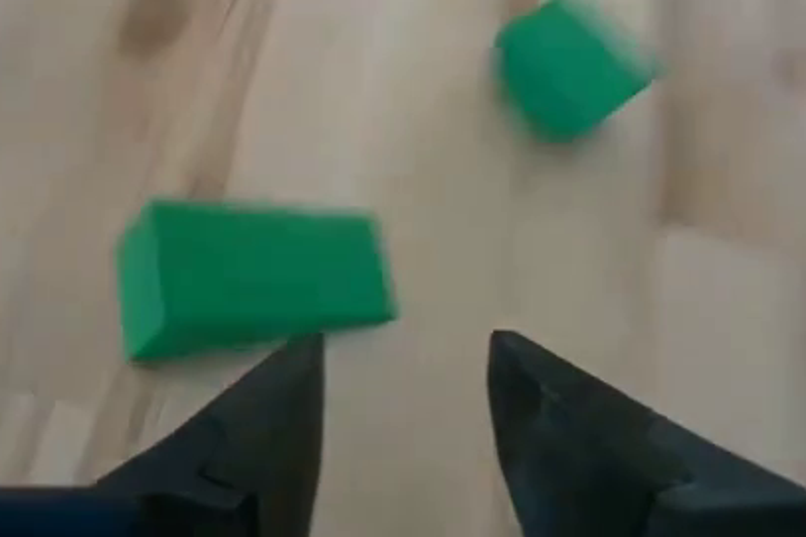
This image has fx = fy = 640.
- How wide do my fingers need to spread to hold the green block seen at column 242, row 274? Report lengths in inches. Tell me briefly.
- 1.3 inches or so.
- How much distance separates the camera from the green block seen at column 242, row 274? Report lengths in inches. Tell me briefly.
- About 5.9 inches.
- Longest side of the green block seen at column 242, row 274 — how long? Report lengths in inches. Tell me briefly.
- About 2.6 inches, I think.
